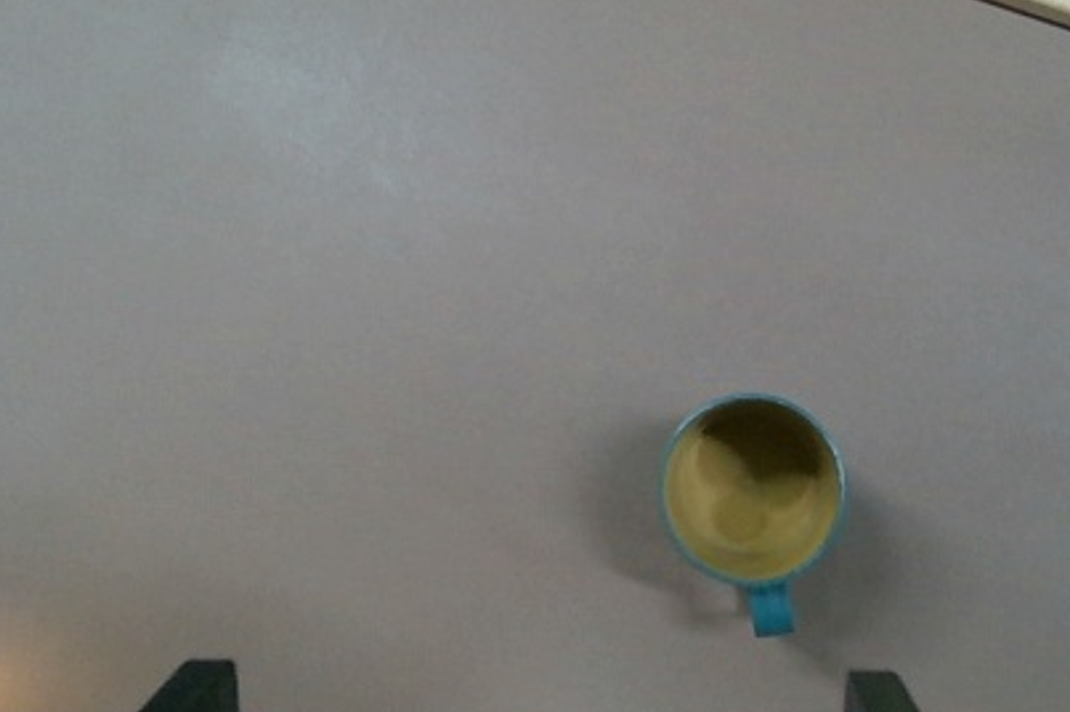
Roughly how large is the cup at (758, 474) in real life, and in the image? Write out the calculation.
Actual span ≈ 8.4 cm
Opposite edges: (712, 576), (791, 404)
Span in pixels = √((791 − 712)² + (576 − 404)²) = 189 px
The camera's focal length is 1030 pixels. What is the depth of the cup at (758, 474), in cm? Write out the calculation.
Distance = focal length × actual span ÷ span in pixels = 1030 × 8.4 ÷ 189 = 45.8 cm
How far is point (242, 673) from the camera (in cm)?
56.0
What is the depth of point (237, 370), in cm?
58.3
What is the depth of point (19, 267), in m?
0.608
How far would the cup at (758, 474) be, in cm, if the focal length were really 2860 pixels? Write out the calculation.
Distance = focal length × actual span ÷ span in pixels = 2860 × 8.4 ÷ 189 = 127.1 cm
